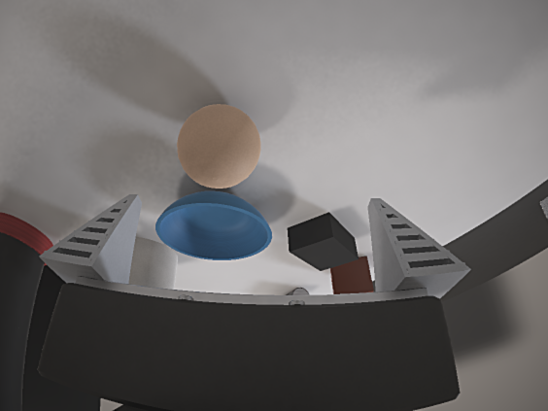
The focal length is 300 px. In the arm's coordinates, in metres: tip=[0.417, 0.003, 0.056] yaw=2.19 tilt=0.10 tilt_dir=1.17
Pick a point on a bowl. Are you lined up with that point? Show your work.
Bowl: at (214, 226)
Going straight down, the gripper lands at: (251, 171)
Offset right in the picture: about -0.034 m
Offset up in the picture: about -0.095 m
Picture right, in the arm's axes = (cos(yaw), sin(yaw)) = (cos(2.19), sin(2.19)) = (-0.580, 0.814)
Picture up, in the arm's axes = (-sin(yaw), cos(yaw)) = (-0.814, -0.580)
Move = offset right * picture right + offset up * picture up = -0.034 * (-0.580, 0.814) + (-0.095) * (-0.814, -0.580) = (0.097, 0.027) m
Target = tip + move = (0.417, 0.003) + (0.097, 0.027) = (0.514, 0.030) m
Length of the move = sqrt(0.097^2 + 0.027^2) = 0.101 m
Lined up (within 0.02 m)? 0.101 >= 0.02, so no
